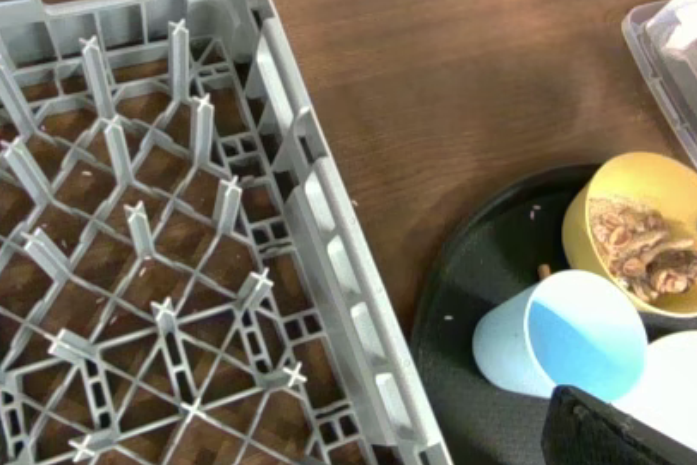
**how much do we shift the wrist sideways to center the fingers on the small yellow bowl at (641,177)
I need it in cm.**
27.0 right

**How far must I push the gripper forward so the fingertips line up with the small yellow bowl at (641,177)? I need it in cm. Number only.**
31.2

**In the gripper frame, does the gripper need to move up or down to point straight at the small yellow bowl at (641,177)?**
down

